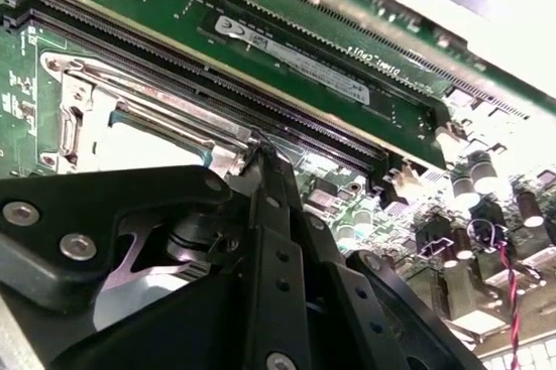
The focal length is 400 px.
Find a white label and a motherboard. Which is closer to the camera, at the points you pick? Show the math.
White label: pixel (227, 25), depth ≈ 10.9 cm
Motherboard: pixel (62, 66), depth ≈ 14.8 cm
Comparison: 10.9 < 14.8
Closer to the camera: white label
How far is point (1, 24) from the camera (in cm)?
12.6
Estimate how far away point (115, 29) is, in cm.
13.0
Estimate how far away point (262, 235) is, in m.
0.098
